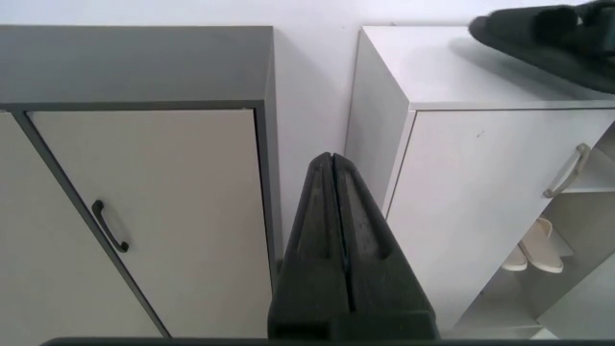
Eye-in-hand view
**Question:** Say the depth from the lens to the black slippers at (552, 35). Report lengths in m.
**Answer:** It's roughly 0.389 m from the lens.

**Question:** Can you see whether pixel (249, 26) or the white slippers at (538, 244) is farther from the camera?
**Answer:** My answer is the white slippers at (538, 244).

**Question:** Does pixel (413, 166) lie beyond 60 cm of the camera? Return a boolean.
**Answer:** false

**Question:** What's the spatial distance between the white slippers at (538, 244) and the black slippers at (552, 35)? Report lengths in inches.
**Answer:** Looks like 22.1 in.

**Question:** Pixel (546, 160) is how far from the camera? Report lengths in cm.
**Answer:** About 44.6 cm from the camera.

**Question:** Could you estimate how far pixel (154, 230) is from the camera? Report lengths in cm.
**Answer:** The camera is 50.9 cm from pixel (154, 230).

